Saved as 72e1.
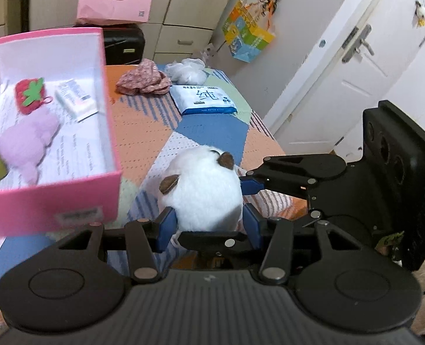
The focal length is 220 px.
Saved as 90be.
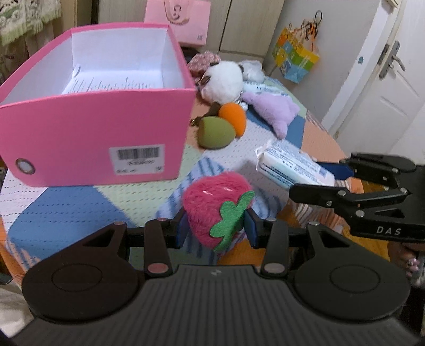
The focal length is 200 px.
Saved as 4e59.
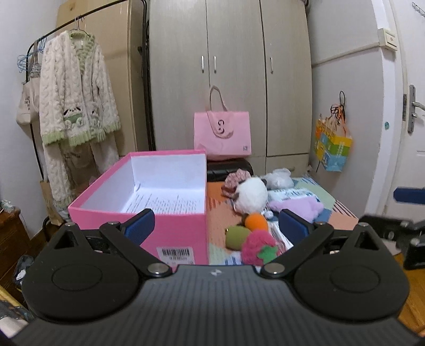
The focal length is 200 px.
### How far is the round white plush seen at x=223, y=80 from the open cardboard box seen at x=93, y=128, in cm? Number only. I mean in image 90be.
22.4

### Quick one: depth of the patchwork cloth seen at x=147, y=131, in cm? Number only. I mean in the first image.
33.5

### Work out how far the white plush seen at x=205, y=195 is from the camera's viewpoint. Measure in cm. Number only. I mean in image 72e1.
15.3

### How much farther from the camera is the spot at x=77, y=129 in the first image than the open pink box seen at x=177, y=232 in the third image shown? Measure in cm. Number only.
4.2

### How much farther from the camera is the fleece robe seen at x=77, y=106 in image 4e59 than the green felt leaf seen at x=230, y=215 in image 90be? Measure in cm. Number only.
67.2

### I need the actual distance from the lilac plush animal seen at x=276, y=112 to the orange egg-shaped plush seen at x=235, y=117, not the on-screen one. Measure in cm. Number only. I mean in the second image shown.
8.3

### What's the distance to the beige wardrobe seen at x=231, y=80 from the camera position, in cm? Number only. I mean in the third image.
112.0

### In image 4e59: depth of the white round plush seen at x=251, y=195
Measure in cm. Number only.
39.0

